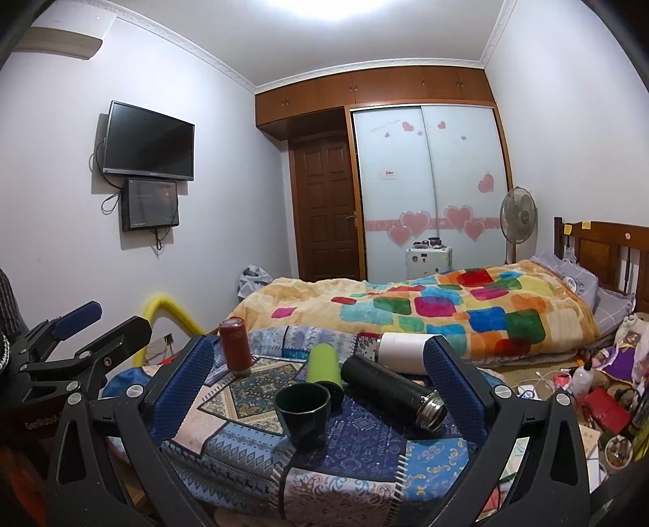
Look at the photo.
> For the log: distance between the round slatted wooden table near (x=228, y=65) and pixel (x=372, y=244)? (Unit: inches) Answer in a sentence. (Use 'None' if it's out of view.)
None
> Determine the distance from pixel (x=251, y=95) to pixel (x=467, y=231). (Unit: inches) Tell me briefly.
roughly 104.4in
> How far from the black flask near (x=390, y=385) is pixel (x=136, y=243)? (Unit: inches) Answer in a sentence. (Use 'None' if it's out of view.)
I'd say 57.0in.
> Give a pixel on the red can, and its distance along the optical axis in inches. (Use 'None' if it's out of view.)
(x=235, y=350), 19.4in
